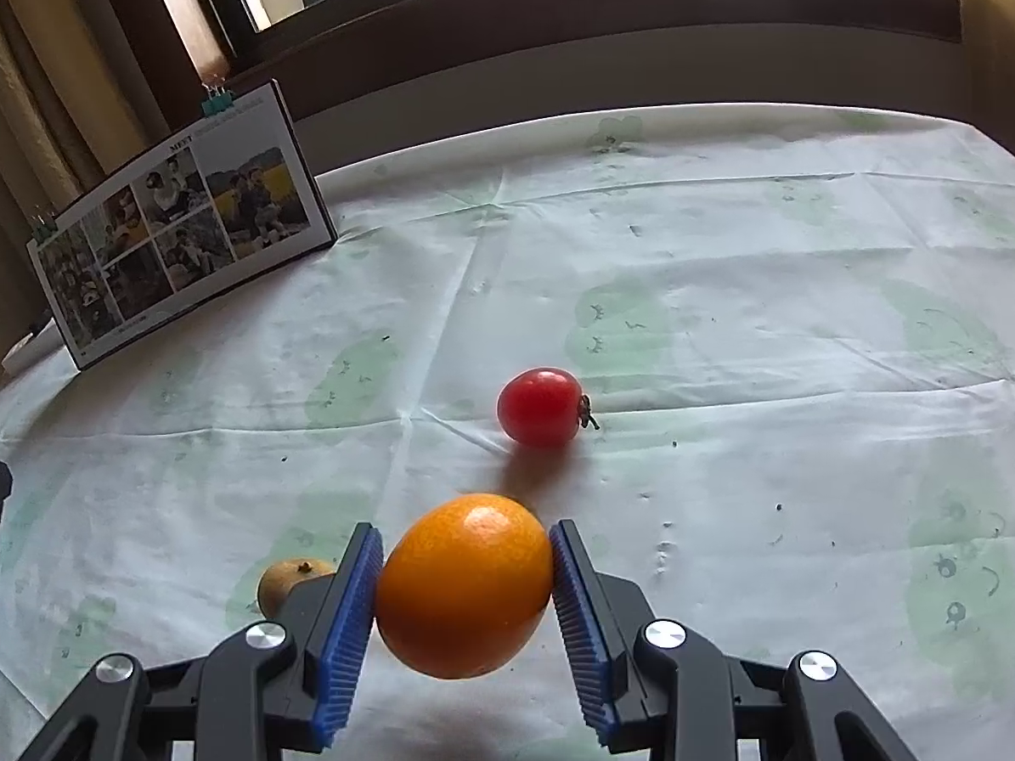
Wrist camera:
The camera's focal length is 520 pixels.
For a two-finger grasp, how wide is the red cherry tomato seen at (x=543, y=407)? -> The breadth of the red cherry tomato seen at (x=543, y=407) is about 1.1 in.
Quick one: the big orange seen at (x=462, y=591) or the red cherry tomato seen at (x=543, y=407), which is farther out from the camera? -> Out of the red cherry tomato seen at (x=543, y=407) and the big orange seen at (x=462, y=591), the one further from the camera is the red cherry tomato.
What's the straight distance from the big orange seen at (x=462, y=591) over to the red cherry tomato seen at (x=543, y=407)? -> Going straight from the big orange seen at (x=462, y=591) to the red cherry tomato seen at (x=543, y=407) covers 3.2 in.
